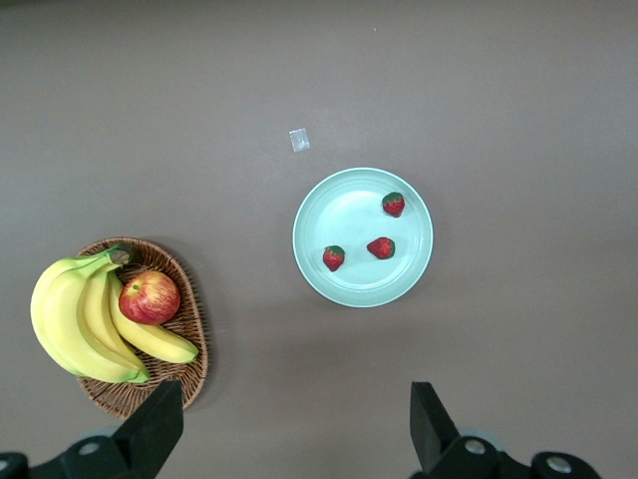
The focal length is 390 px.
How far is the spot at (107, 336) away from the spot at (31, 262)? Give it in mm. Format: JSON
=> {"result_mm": 195}
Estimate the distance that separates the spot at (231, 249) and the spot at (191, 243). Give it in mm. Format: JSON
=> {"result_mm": 60}
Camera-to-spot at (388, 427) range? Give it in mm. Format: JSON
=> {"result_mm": 593}
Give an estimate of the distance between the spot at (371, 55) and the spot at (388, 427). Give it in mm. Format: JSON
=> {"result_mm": 551}
